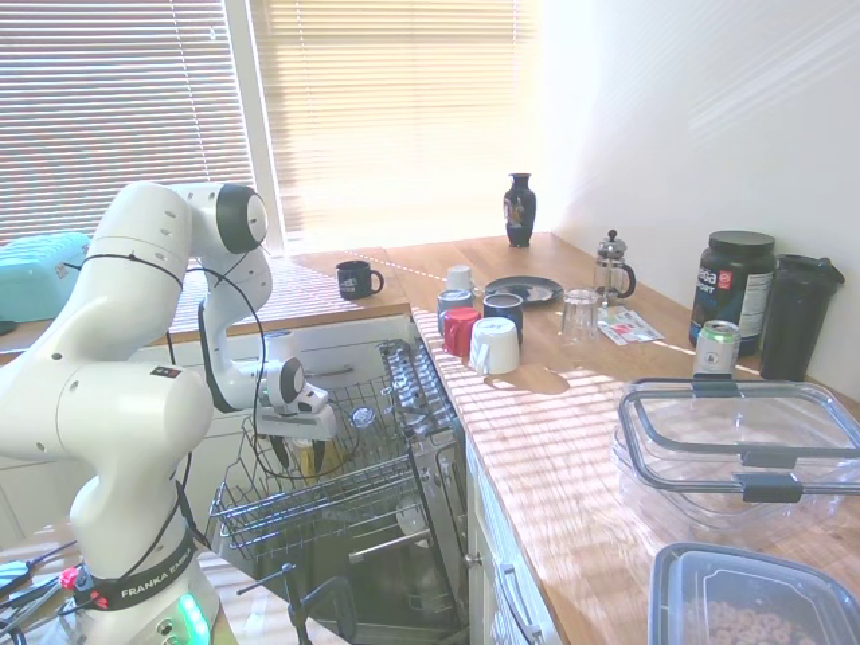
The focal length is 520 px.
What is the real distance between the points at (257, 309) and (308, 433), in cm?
36.8
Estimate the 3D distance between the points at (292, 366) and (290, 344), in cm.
7.8
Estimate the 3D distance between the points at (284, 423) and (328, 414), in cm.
11.1
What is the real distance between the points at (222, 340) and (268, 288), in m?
0.15
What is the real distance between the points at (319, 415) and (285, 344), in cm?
17.5
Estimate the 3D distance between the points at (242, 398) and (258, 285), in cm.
25.2
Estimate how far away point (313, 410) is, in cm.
113.2
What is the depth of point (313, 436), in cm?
117.7
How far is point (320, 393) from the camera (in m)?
1.17
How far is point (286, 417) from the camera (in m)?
1.18
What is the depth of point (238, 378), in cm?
102.0
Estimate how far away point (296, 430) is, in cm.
118.5
